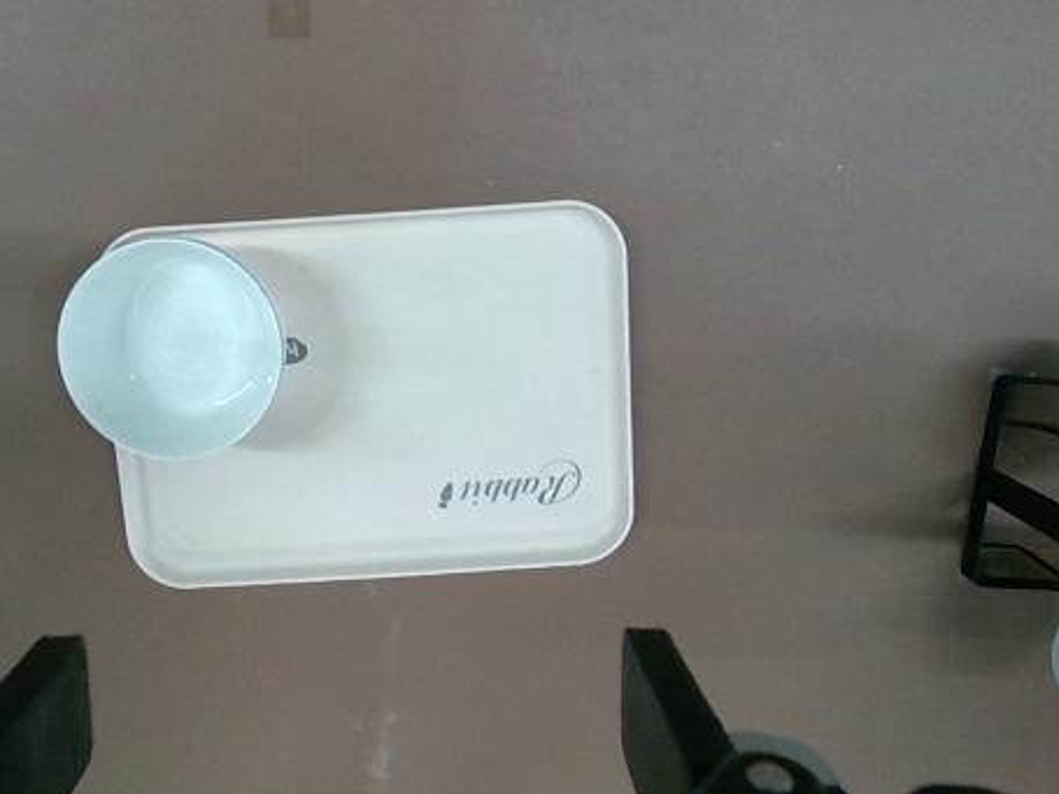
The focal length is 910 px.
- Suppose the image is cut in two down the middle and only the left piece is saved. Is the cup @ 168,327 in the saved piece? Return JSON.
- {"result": "yes"}
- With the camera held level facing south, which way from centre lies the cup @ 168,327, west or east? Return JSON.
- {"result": "east"}
